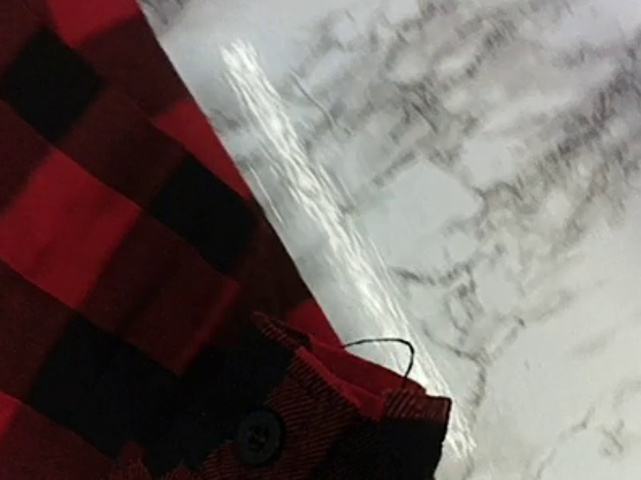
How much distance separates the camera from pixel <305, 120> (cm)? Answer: 18.1 cm
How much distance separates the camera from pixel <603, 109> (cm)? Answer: 18.4 cm
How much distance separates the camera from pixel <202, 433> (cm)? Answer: 11.6 cm
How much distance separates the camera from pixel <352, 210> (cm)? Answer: 18.1 cm
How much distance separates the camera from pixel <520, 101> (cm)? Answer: 18.4 cm
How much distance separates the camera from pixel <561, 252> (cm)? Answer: 18.3 cm
